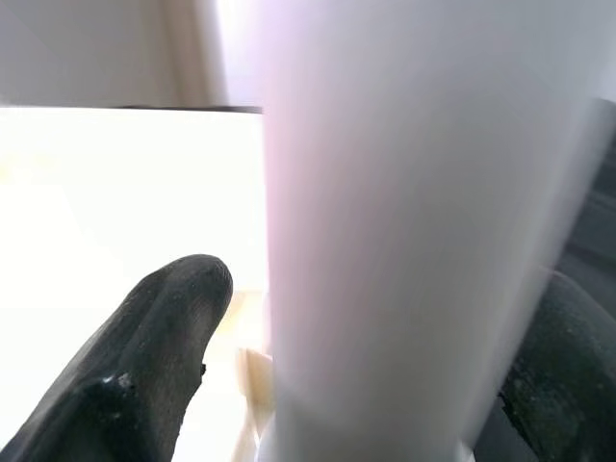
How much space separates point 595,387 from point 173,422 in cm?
6.7

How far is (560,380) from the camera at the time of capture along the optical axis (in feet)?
0.210

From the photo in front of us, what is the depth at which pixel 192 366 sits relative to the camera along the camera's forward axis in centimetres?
7.2

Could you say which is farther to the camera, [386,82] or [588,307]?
[588,307]

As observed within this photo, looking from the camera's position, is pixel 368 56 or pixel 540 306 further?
pixel 540 306

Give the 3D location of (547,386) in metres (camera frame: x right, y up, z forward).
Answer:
(0.042, -0.028, 0.067)

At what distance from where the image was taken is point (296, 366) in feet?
0.212

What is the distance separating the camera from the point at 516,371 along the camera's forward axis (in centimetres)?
7.1

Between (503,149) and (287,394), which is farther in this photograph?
(287,394)

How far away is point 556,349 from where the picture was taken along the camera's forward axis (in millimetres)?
66

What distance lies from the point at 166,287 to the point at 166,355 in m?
0.014

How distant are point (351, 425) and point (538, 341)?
3.6 cm

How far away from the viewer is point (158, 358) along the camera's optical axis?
0.207 feet

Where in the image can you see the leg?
(414, 211)

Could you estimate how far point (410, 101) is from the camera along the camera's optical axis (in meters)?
0.039

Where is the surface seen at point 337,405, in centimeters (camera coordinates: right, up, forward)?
(0.5, -2.9, 6.2)

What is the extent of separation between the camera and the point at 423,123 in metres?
0.040

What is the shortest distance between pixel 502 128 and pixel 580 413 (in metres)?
0.050
